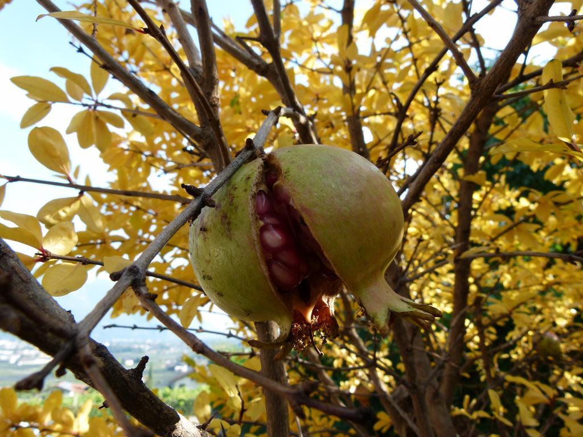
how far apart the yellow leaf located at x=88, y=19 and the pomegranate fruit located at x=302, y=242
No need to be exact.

Close to 118mm.

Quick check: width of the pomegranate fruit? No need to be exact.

Something like 80mm.

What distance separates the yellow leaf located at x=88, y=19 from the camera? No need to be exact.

203mm.

